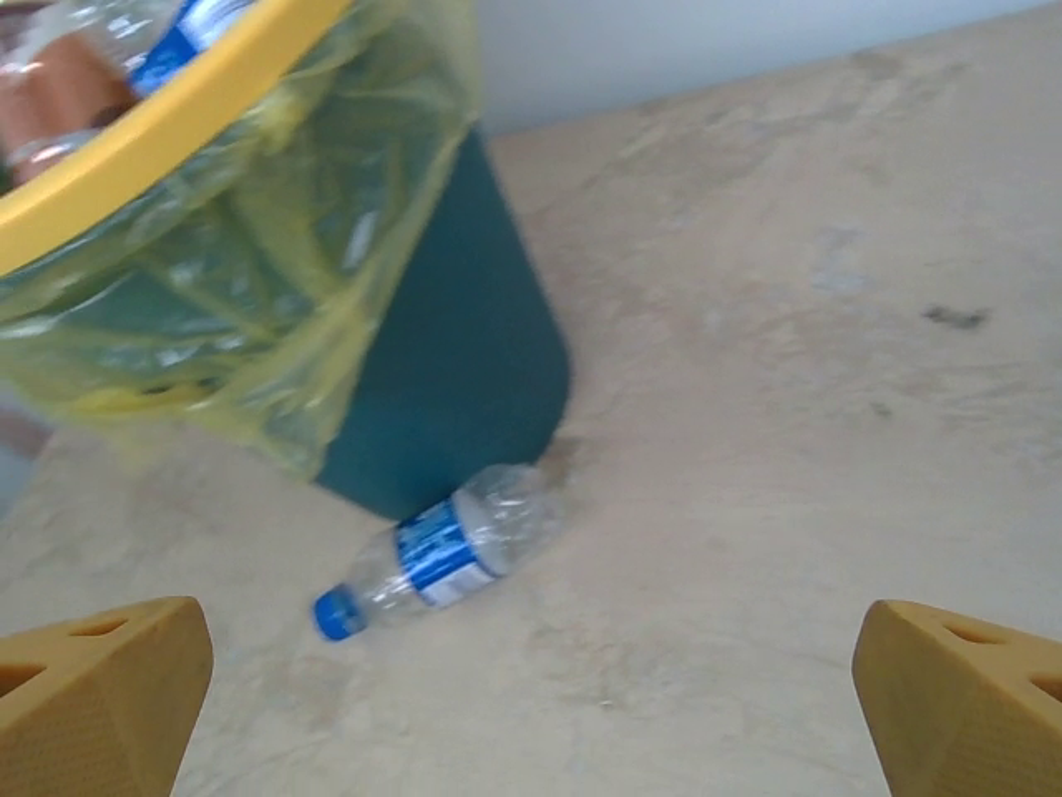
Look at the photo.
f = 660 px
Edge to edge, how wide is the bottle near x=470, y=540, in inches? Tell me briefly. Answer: The width of the bottle near x=470, y=540 is 2.1 in.
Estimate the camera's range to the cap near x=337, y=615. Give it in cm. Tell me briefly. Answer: The depth of the cap near x=337, y=615 is 38.2 cm.
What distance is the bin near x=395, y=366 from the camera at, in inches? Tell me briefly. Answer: In camera coordinates, the bin near x=395, y=366 has a depth of 11.7 in.
